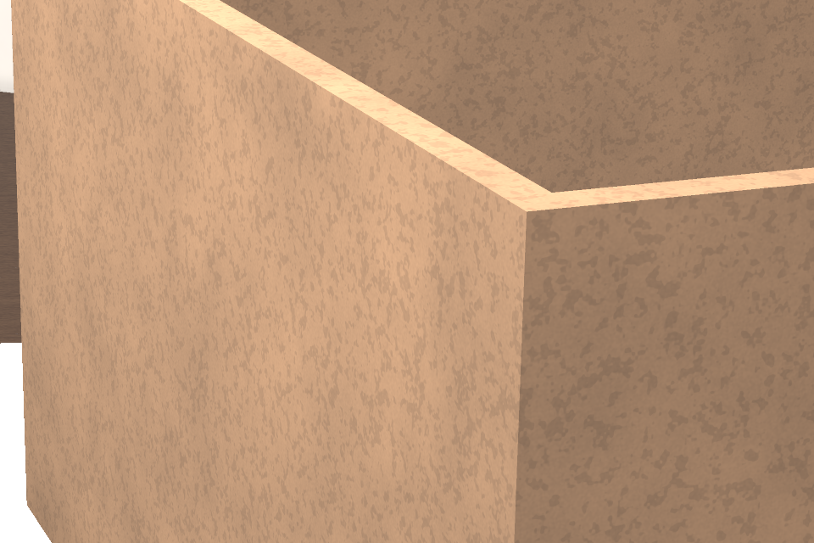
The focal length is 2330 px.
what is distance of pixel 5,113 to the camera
4553 millimetres.

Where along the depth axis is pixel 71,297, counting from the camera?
751 millimetres.

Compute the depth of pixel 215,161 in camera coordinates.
596 millimetres.

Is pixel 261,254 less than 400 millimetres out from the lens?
No.

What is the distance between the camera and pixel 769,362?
458 millimetres.

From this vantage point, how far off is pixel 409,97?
845 millimetres.

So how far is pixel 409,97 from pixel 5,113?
3798 millimetres.

